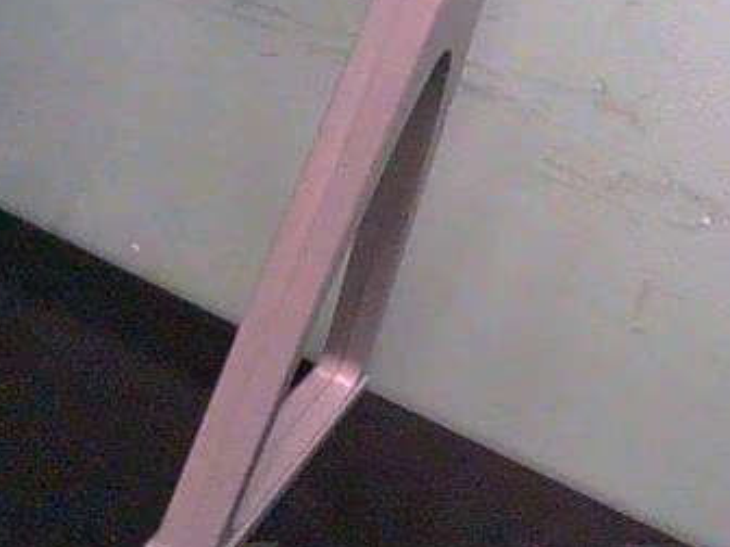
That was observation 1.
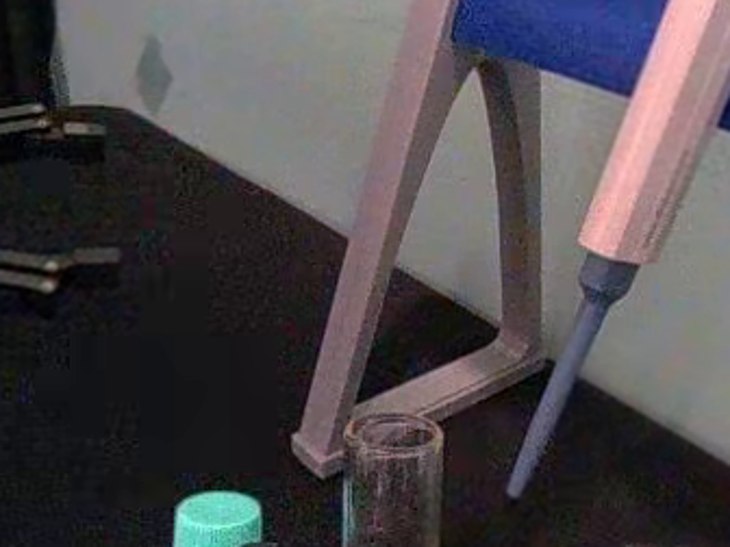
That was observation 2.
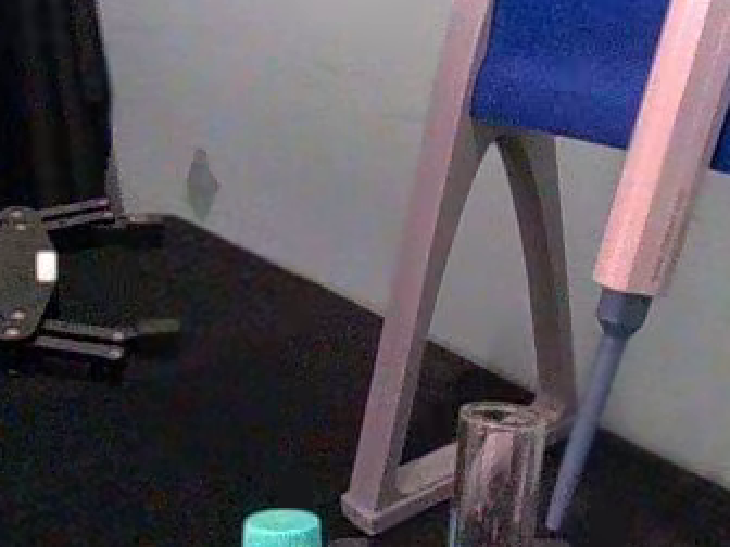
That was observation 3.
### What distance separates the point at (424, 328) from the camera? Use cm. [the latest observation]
40.3

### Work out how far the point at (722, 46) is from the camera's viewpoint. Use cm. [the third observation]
26.5

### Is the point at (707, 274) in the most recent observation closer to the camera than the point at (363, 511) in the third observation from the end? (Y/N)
N

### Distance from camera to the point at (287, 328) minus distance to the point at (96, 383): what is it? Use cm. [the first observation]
-10.7

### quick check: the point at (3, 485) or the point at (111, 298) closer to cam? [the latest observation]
point at (3, 485)

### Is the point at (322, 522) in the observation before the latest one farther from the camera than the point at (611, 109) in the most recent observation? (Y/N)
Y

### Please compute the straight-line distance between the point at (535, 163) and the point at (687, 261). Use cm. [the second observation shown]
9.4

